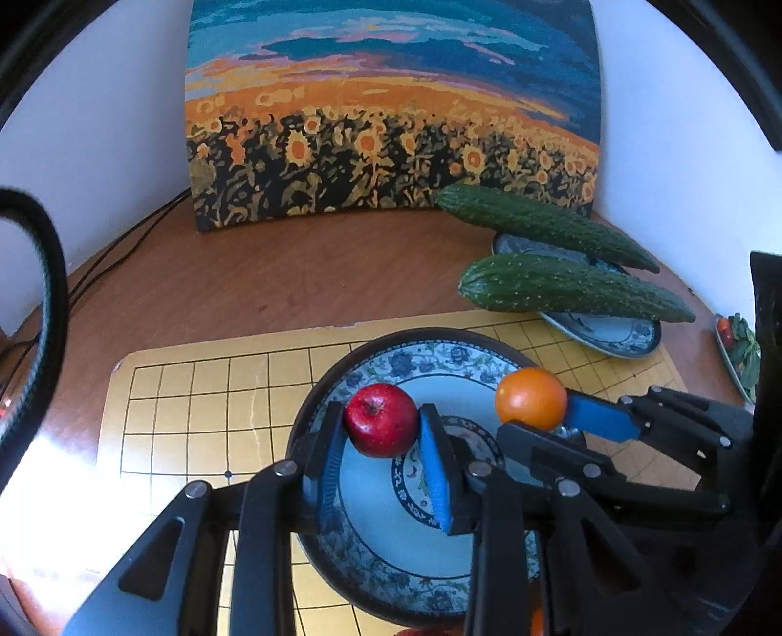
From where the camera stands, is the yellow grid mat at pixel <196, 416> or the blue-patterned plate at pixel <406, 563> closer?
(A) the blue-patterned plate
(B) the yellow grid mat

A

Along the viewing direction, how far away is the red apple at pixel <381, 420>?
(A) 17 centimetres
(B) 11 centimetres

B

Planning a pinch grasp: is the red apple at pixel <381, 420> narrower than the 5 centimetres finger gap?
(A) Yes
(B) No

A

